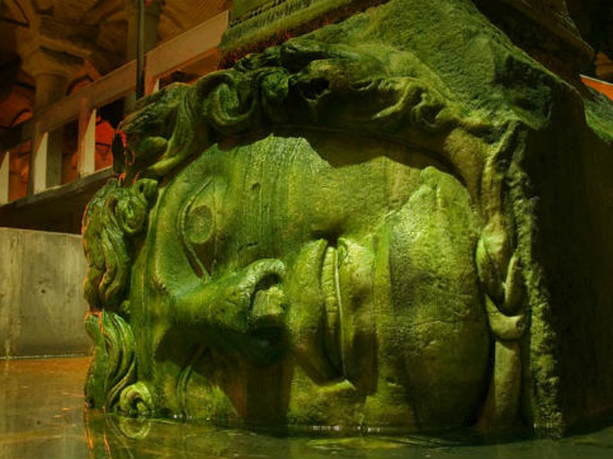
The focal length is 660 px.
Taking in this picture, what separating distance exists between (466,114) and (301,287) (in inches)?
24.8

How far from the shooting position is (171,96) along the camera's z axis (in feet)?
7.39

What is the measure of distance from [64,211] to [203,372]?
8339 millimetres

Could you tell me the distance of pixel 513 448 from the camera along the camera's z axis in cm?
150

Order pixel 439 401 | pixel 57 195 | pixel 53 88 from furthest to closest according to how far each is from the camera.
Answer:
pixel 53 88 → pixel 57 195 → pixel 439 401

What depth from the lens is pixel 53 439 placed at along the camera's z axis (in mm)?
1702

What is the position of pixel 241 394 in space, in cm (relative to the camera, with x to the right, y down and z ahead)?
(-18, 47, 186)

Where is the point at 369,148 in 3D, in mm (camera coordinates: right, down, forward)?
(175, -223, 1840)

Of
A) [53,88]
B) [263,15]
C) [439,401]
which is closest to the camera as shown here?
[439,401]

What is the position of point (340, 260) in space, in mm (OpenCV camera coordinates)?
(90, 82, 1760)

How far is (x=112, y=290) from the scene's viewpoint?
86.1 inches

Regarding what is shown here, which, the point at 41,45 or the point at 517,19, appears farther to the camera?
the point at 41,45

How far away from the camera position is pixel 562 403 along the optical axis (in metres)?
1.64

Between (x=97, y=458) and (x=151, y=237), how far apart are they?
84 centimetres

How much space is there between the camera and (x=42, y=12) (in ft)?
32.2

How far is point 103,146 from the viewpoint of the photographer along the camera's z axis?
1452cm

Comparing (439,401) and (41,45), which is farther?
(41,45)

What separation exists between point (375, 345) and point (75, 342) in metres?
3.82

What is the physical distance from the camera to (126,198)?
222 cm

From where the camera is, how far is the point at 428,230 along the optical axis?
5.54 feet

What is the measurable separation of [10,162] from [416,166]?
1028cm

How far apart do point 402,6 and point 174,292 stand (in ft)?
3.62

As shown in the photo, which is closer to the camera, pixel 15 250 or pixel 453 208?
pixel 453 208
